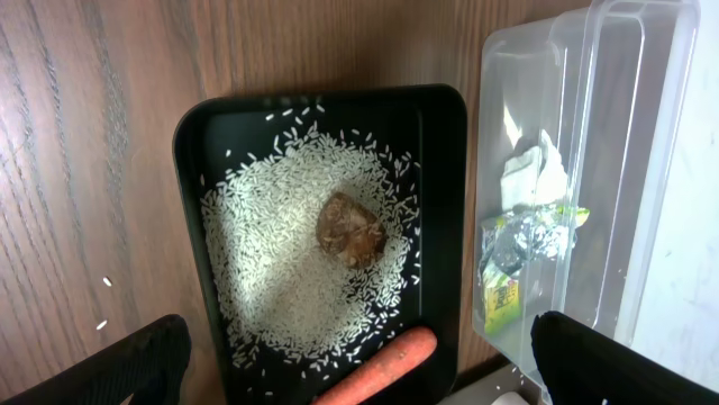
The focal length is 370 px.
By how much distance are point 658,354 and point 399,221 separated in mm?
514

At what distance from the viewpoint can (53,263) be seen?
194 millimetres

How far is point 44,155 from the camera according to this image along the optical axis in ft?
0.595

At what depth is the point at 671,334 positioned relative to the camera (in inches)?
20.23

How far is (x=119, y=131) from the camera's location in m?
0.194

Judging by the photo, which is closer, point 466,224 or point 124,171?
point 124,171

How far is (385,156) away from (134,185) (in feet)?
0.540

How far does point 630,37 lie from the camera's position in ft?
0.966

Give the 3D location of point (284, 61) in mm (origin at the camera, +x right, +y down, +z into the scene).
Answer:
(-48, -88, 226)

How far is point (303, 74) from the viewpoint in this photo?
233 mm

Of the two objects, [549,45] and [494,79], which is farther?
[494,79]

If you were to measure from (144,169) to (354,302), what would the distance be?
178 mm

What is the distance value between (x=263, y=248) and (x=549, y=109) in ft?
0.733

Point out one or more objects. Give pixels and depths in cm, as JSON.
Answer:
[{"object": "black tray", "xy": [198, 146], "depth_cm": 21.1}, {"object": "carrot", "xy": [376, 366], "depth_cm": 30.8}]

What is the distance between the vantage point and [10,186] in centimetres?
17.8

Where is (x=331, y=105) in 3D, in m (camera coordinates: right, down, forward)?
(-0.020, -0.066, 0.244)

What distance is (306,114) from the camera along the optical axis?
23.7cm

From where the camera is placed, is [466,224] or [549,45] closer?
[549,45]
